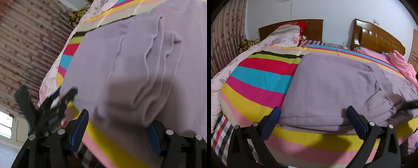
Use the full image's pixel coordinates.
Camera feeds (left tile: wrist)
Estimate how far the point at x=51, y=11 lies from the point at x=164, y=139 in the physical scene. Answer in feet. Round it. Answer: Approximately 9 feet
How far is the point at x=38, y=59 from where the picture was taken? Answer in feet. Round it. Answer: Approximately 6 feet
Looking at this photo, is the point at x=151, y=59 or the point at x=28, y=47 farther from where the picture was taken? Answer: The point at x=28, y=47
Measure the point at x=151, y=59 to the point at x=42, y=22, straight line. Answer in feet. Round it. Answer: Approximately 8 feet
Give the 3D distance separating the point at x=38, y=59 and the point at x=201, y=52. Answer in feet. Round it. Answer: Approximately 7 feet
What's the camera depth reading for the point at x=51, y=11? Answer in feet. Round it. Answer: Approximately 6 feet
